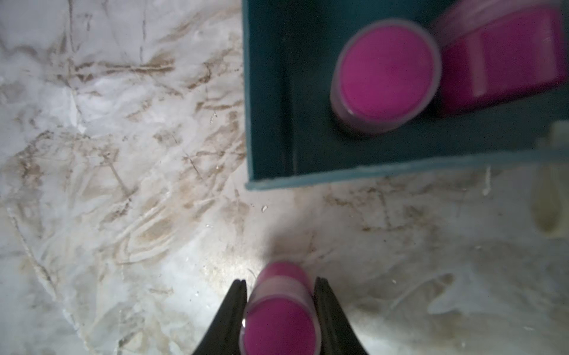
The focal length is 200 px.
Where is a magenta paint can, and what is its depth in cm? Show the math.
Position in the image: (386, 79)
Opposite edges: (336, 65), (436, 90)
Apparent size = sqrt((436 - 336)^2 + (90 - 65)^2) = 103 px
Physical size ≈ 3.3 cm
Depth = focal length * physical size / apparent size = 200 * 3.3 / 103 = 6.4 cm
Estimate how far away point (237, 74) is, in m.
0.118
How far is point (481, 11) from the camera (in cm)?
6.7
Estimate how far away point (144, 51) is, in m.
0.130
